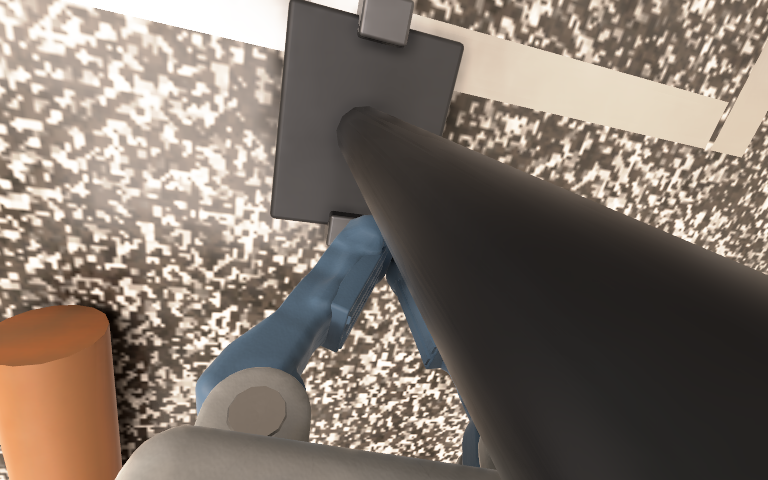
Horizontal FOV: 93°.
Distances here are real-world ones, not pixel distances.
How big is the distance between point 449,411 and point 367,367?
0.10 metres

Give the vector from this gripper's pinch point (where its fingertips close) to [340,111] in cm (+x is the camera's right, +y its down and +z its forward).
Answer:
(-2.5, -6.9, 6.7)

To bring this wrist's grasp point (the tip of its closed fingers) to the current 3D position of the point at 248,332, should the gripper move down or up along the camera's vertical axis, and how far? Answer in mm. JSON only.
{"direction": "down", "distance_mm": 17}

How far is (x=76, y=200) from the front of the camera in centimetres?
21.0

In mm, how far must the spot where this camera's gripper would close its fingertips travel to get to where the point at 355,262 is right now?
27

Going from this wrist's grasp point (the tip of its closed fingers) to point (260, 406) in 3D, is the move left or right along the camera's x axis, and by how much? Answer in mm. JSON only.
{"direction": "left", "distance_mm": 23}

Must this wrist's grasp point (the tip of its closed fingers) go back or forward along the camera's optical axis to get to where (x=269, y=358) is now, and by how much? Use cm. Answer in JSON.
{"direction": "back", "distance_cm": 5.3}

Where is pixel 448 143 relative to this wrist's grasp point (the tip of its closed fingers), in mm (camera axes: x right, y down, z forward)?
(12, -23, -42)

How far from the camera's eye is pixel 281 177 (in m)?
0.20

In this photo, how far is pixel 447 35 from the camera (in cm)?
21.3

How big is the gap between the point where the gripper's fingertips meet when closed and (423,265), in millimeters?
72

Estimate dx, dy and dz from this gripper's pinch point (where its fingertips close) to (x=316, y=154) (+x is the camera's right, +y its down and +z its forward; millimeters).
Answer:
(-39, -48, 73)

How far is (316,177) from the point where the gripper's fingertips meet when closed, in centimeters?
9.5

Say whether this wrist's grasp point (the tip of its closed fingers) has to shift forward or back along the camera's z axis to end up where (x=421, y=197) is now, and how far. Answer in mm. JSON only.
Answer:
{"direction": "back", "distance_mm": 63}

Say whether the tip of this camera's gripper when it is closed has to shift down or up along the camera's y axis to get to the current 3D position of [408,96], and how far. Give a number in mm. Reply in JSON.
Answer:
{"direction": "up", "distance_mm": 78}

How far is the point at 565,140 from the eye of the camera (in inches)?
10.02

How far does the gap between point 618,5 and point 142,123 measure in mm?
291

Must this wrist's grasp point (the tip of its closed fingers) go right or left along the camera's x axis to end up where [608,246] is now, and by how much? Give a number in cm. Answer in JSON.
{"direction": "right", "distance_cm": 1.7}

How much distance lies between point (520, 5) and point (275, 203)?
18.4cm

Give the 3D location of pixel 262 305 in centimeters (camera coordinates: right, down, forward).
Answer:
(-8.7, 4.7, 26.0)
